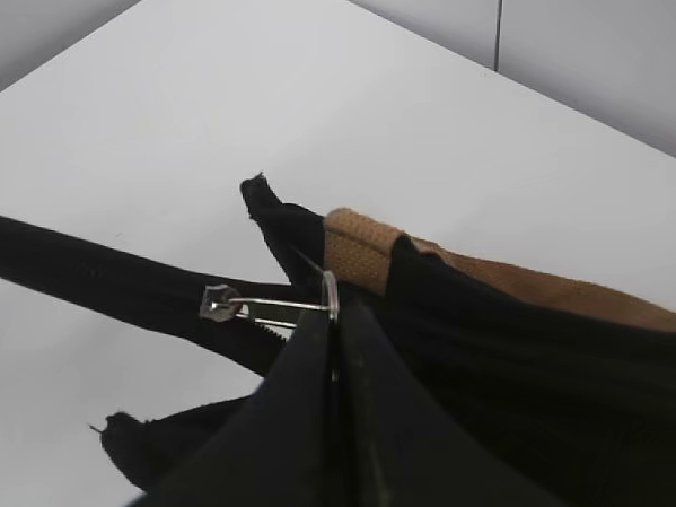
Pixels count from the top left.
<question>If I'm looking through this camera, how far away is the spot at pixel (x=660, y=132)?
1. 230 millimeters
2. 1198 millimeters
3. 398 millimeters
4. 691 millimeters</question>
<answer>3</answer>
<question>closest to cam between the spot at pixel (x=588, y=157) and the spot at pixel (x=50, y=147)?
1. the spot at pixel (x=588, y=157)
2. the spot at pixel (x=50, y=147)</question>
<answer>1</answer>
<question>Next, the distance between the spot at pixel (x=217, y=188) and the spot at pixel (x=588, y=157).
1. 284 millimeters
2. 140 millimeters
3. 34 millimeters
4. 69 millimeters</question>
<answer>1</answer>
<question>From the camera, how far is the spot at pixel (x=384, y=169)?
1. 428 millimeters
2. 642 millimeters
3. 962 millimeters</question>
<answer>1</answer>
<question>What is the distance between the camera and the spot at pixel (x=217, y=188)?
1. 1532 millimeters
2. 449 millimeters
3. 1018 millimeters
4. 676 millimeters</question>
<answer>2</answer>
